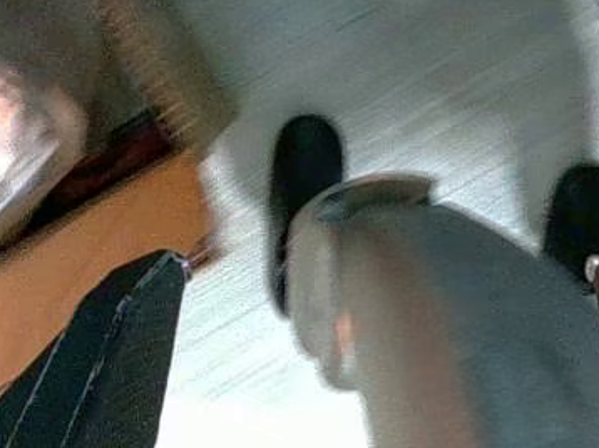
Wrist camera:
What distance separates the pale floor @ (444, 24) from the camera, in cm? Looks like 61.0 centimetres.
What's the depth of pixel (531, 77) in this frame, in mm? Approximately 622 millimetres.
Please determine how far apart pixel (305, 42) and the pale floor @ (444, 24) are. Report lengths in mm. Close to 128 millimetres.
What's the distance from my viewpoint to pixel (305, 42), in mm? About 612 millimetres from the camera.
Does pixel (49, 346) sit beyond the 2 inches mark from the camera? yes
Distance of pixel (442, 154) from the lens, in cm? Roughly 63.6 centimetres from the viewpoint.
